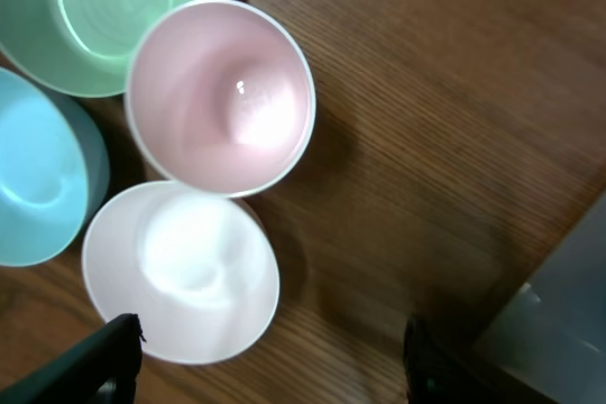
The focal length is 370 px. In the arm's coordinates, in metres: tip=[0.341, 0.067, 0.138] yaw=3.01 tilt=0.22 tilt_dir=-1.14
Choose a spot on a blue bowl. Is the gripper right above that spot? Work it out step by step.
Blue bowl: at (12, 162)
Where the gripper would land: (301, 194)
Gap right in the image ≈ -0.203 m
Gap up in the image ≈ 0.017 m
Image right, in the arm's axes = (cos(yaw), sin(yaw)) = (cos(3.01), sin(3.01)) = (-0.991, 0.131)
Image up, in the arm's axes = (-sin(yaw), cos(yaw)) = (-0.131, -0.991)
Move = gap right × image right + gap up × image up = -0.203 × (-0.991, 0.131) + 0.017 × (-0.131, -0.991) = (0.199, -0.043) m
Target = tip + move = (0.341, 0.067) + (0.199, -0.043) = (0.540, 0.024) m
Length of the move = √(0.199² + (-0.043)²) = 0.204 m
Lined up (within 0.02 m)? 0.204 ≥ 0.02, so no
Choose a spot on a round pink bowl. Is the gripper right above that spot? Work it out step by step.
Round pink bowl: at (220, 101)
Where the gripper would land: (301, 194)
Gap right in the image ≈ -0.052 m
Gap up in the image ≈ 0.059 m
Image right, in the arm's axes = (cos(yaw), sin(yaw)) = (cos(3.01), sin(3.01)) = (-0.991, 0.131)
Image up, in the arm's axes = (-sin(yaw), cos(yaw)) = (-0.131, -0.991)
Move = gap right × image right + gap up × image up = -0.052 × (-0.991, 0.131) + 0.059 × (-0.131, -0.991) = (0.044, -0.065) m
Target = tip + move = (0.341, 0.067) + (0.044, -0.065) = (0.385, 0.002) m
Length of the move = √(0.044² + (-0.065)²) = 0.078 m
Lined up (within 0.02 m)? 0.078 ≥ 0.02, so no
